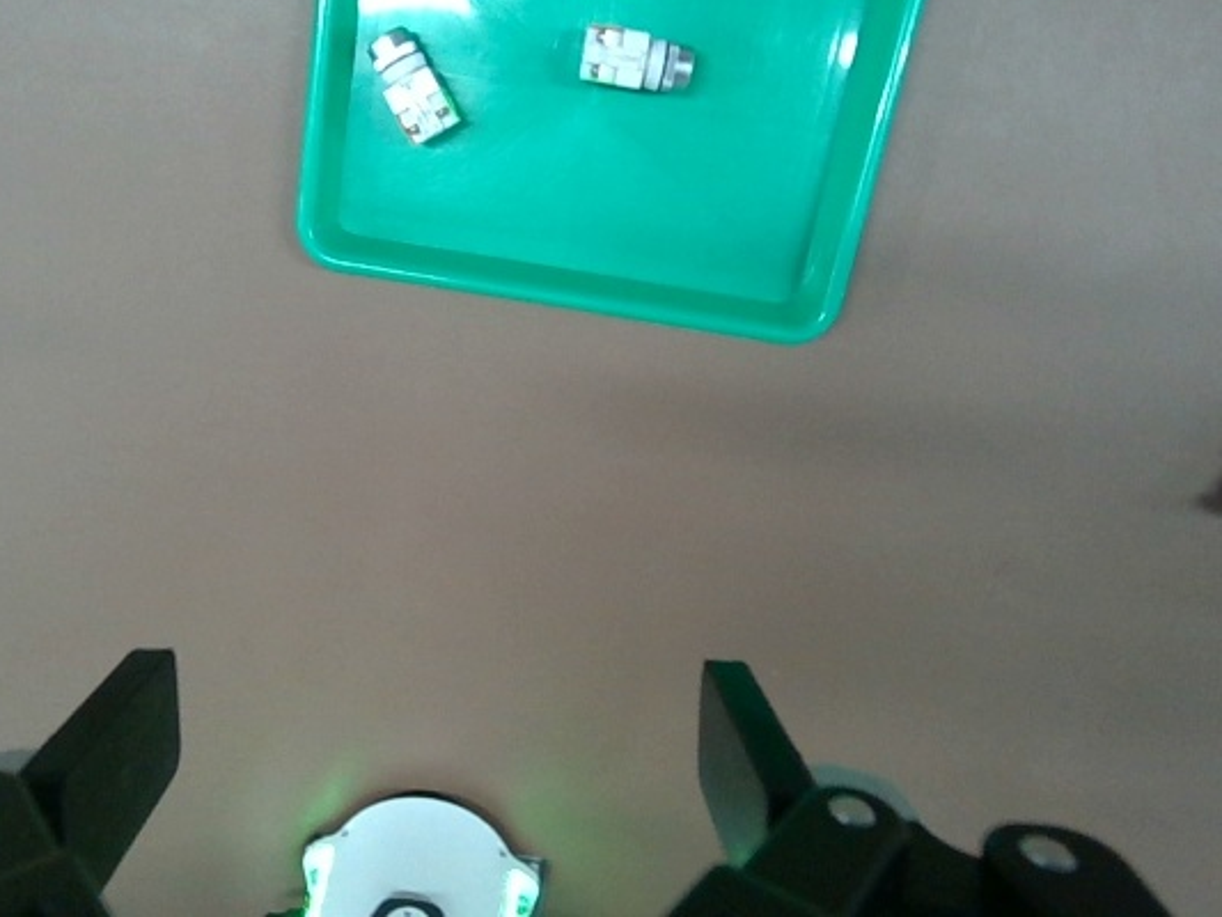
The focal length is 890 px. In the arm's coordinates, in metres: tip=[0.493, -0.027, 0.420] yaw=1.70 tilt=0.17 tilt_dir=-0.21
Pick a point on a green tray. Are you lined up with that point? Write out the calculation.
Green tray: at (700, 207)
Where the gripper would land: (515, 311)
Gap right in the image ≈ 0.116 m
Gap up in the image ≈ 0.066 m
Image right, in the arm's axes = (cos(yaw), sin(yaw)) = (cos(1.70), sin(1.70)) = (-0.129, 0.992)
Image up, in the arm's axes = (-sin(yaw), cos(yaw)) = (-0.992, -0.129)
Move = gap right × image right + gap up × image up = 0.116 × (-0.129, 0.992) + 0.066 × (-0.992, -0.129) = (-0.080, 0.107) m
Goal = tip + move = (0.493, -0.027) + (-0.080, 0.107) = (0.413, 0.080) m
Length of the move = √((-0.080)² + 0.107²) = 0.134 m
Lined up (within 0.02 m)? 0.134 ≥ 0.02, so no
